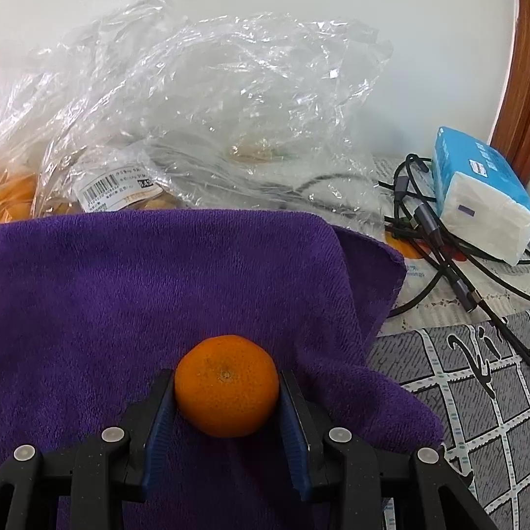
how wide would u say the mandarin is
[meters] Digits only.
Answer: 0.037
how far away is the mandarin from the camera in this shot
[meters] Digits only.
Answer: 0.098
